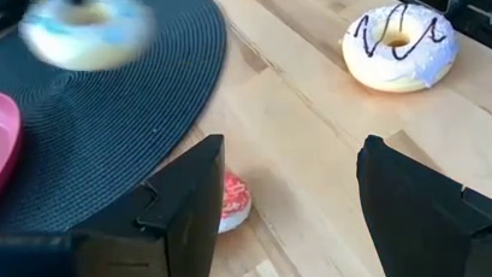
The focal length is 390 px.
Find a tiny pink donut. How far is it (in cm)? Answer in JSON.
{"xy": [232, 200], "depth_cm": 25.0}
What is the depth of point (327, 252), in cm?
23.3
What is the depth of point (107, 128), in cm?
36.1
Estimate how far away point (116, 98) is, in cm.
38.8
